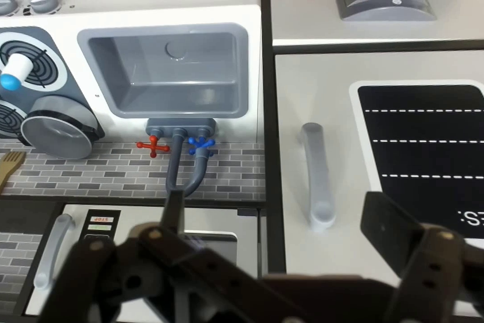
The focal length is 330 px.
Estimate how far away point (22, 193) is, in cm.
65.4
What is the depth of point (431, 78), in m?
0.340
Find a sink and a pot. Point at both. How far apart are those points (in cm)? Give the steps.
Sink: at (171, 110), depth ~ 59.8 cm
Pot: at (62, 130), depth ~ 60.2 cm
Difference in the image plane ~ 20.3 cm
Depth difference = 60.2 - 59.8 = 0.4 cm
Total distance = sqrt(difference in the image plane**2 + depth difference**2) = sqrt(20.3**2 + 0.4**2) = 20.3 cm
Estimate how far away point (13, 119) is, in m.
0.661
